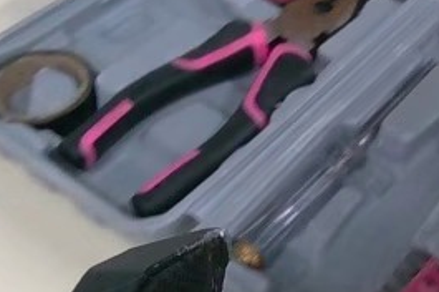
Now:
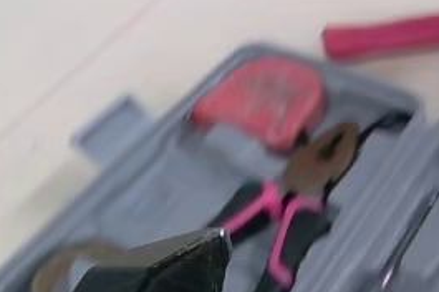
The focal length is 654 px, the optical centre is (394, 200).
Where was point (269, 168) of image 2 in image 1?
[261, 11]
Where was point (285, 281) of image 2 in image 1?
[258, 121]
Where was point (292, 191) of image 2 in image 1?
[280, 37]
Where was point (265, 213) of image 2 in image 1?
[249, 54]
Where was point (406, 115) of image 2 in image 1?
out of view
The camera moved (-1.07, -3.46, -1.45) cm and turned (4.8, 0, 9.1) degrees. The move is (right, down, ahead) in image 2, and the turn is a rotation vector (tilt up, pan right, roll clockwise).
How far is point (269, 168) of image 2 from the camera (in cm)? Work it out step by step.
Match in image 1: (261, 11)
Lens distortion: small
With the camera's turn undone = (261, 11) rotated by (-4.8, 0, -9.1) degrees = (240, 92)
Parallax in y = 92 - 168 = -76 px
Pixels from centre = 92 - 200 = -108 px
Depth = (focal length × move down - pixels from centre × move ahead) / parallax = (654 × (-3.46) - (-108) × (-1.45)) / (-76) = (-2262.84 - 156.6) / (-76) = -2419.44 / (-76) = 31.8 cm
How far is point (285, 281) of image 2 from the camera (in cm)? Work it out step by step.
Match in image 1: (258, 121)
Lens distortion: small
With the camera's turn undone = (258, 121) rotated by (-4.8, 0, -9.1) degrees = (252, 198)
Parallax in y = 198 - 281 = -83 px
Pixels from centre = 198 - 200 = -2 px
Depth = (focal length × move down - pixels from centre × move ahead) / parallax = (654 × (-3.46) - (-2) × (-1.45)) / (-83) = (-2262.84 - 2.9) / (-83) = -2265.74 / (-83) = 27.3 cm
